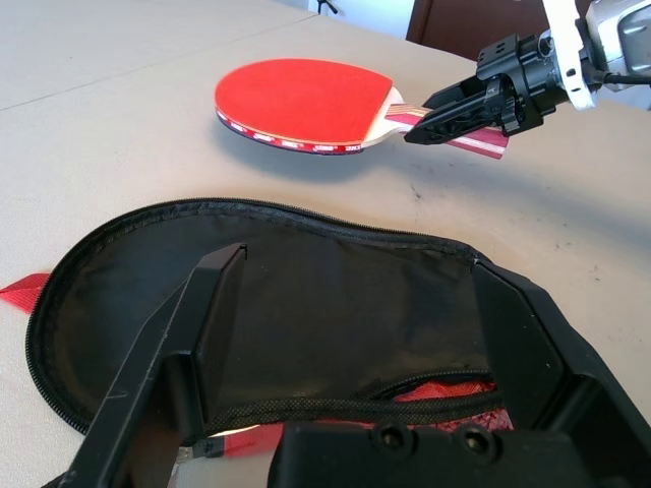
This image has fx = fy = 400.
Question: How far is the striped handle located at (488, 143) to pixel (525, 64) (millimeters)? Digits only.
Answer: 61

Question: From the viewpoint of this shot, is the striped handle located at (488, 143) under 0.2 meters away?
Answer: no

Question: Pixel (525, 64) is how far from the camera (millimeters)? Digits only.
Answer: 271

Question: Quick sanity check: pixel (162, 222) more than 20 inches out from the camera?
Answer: no

